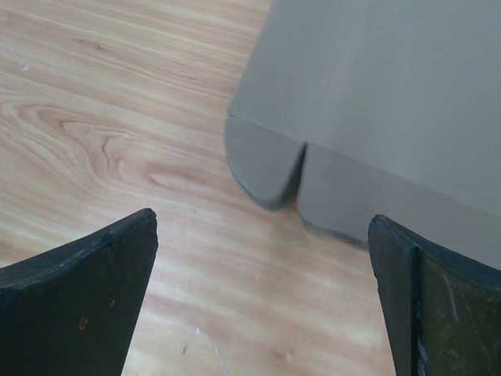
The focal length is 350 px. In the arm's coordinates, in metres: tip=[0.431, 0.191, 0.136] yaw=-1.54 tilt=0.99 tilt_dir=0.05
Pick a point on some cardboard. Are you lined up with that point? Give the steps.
Cardboard: at (437, 91)
Going straight down, the gripper lands at: (276, 217)
Gap right in the picture ~ 0.117 m
Gap up in the picture ~ 0.086 m
Picture right, in the arm's axes = (cos(yaw), sin(yaw)) = (cos(-1.54), sin(-1.54)) = (0.031, -1.000)
Picture up, in the arm's axes = (-sin(yaw), cos(yaw)) = (1.000, 0.031)
Move = gap right * picture right + gap up * picture up = 0.117 * (0.031, -1.000) + 0.086 * (1.000, 0.031) = (0.090, -0.114) m
New position = tip + move = (0.431, 0.191) + (0.090, -0.114) = (0.521, 0.077) m
Distance to move = sqrt(0.090**2 + (-0.114)**2) = 0.145 m
Lined up (within 0.02 m)? 0.145 >= 0.02, so no
